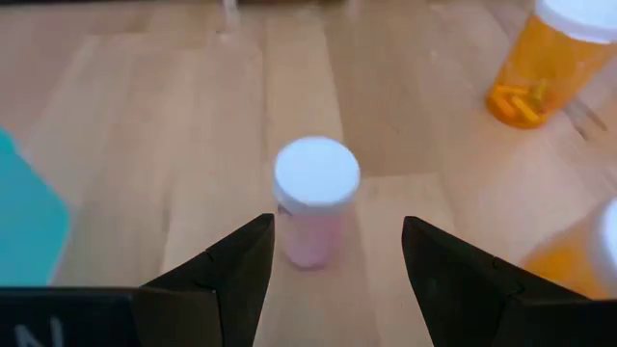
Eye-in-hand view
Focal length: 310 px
Depth reading at the pink bottle at [314, 200]? I need it in centimetres. No need to be exact. Use a full sentence. Answer: In camera coordinates, the pink bottle at [314, 200] has a depth of 10 cm.
In the image seen by the wrist camera, must the arm shift upward or downward to aim at the pink bottle at [314, 200]? Use a full sentence. Answer: As shown by the wrist cam, the gripper reaches the pink bottle at [314, 200] in aim by moving up.
Estimate the left/right move needed to align the gripper with the pink bottle at [314, 200]. I need it in centimetres. No need to be exact. Use a full sentence. Answer: The horizontal offset in the image from the tool tip to the pink bottle at [314, 200] is 1 cm left.
